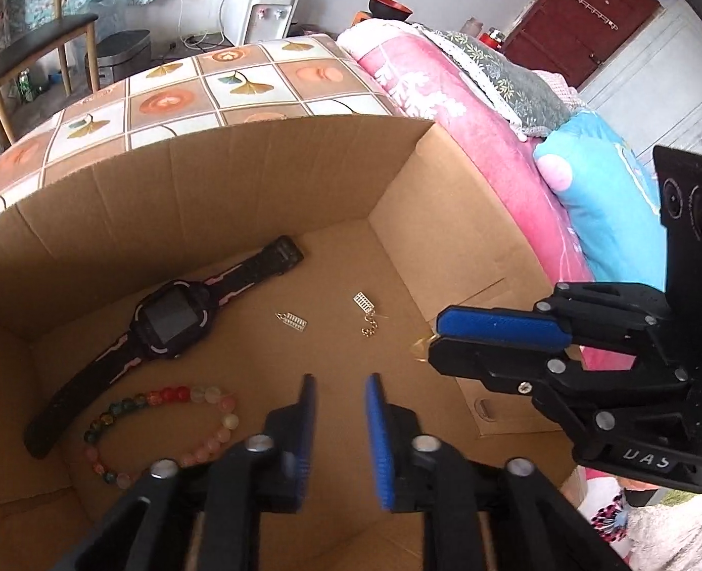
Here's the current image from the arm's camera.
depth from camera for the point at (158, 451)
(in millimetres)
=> 135 millimetres
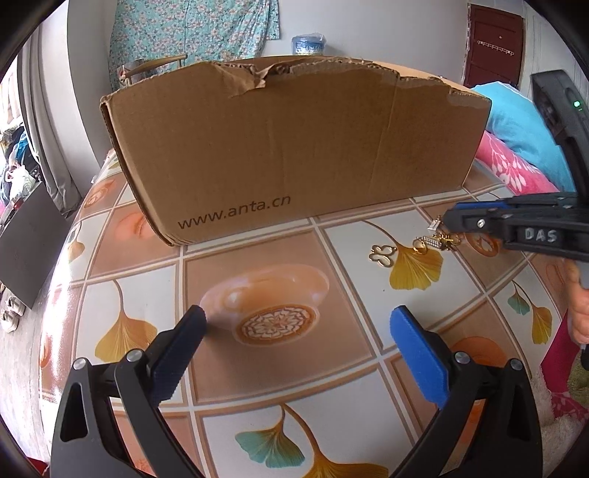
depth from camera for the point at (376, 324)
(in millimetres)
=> 110 millimetres
